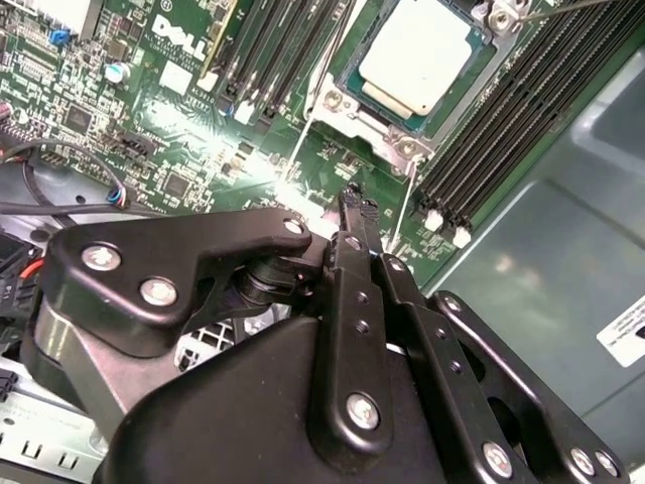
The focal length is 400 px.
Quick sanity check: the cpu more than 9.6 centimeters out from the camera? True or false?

true

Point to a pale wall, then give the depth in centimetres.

no pale wall in this image

